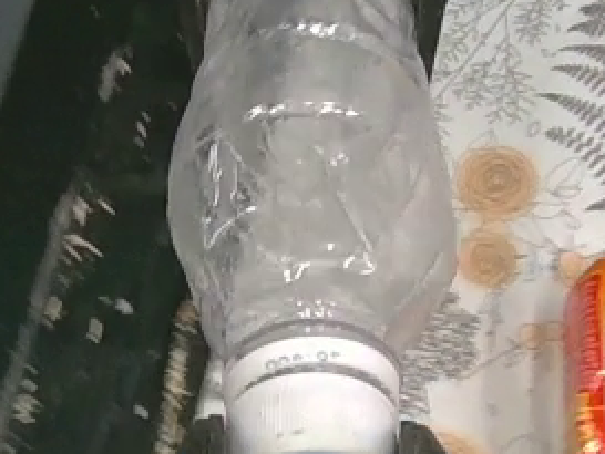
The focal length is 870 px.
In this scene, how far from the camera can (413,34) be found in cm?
23.1

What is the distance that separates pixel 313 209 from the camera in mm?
165

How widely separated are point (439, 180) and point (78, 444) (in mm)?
258

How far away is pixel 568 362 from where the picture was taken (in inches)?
13.37

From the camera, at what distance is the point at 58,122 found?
0.459m

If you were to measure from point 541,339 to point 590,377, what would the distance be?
7.0cm

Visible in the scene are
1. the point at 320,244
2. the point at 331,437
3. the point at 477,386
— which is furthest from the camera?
the point at 477,386

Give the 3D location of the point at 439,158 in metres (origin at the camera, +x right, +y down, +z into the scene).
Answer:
(0.031, -0.015, 0.195)

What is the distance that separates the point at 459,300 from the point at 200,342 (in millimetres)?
123

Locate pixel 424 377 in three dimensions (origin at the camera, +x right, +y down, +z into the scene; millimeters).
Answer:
(54, 67, 382)

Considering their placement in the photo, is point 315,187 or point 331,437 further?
point 315,187

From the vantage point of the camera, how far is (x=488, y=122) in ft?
1.442

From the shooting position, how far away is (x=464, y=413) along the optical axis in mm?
373

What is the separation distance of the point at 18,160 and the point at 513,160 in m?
0.247

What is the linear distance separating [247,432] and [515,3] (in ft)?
1.264

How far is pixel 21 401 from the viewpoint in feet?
1.293

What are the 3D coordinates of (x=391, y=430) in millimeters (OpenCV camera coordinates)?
(15, 34, 142)

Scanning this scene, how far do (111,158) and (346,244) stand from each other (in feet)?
1.011

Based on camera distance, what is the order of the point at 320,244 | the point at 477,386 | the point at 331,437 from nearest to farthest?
the point at 331,437
the point at 320,244
the point at 477,386

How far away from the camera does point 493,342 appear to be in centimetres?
38.7

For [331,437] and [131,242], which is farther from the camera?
[131,242]

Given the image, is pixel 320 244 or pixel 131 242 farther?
pixel 131 242

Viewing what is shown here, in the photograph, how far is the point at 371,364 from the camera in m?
0.147
